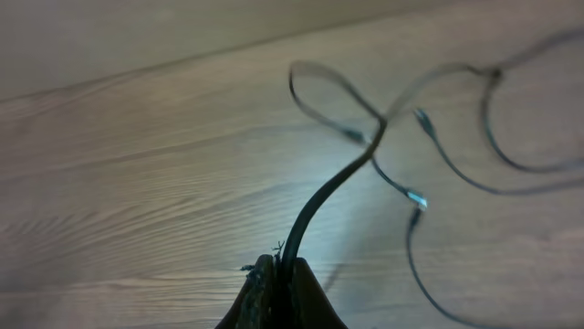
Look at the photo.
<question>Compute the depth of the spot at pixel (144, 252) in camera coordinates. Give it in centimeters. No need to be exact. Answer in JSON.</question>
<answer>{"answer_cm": 49}</answer>
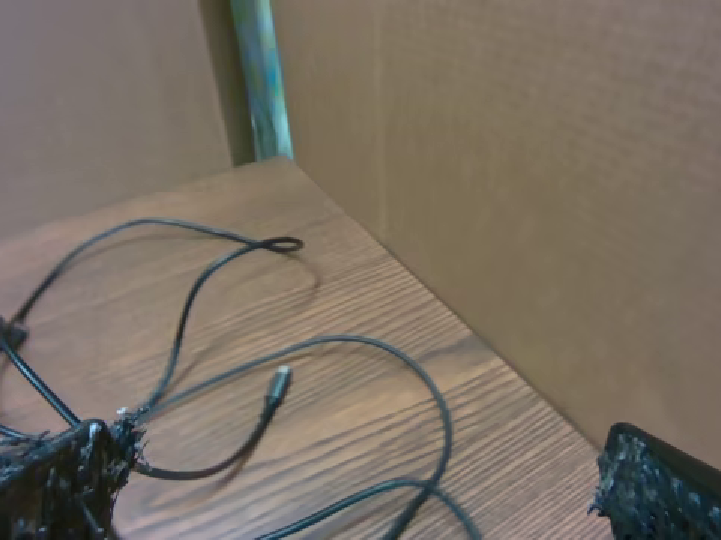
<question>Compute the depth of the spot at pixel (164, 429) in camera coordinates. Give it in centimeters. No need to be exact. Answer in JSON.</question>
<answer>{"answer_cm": 33}</answer>
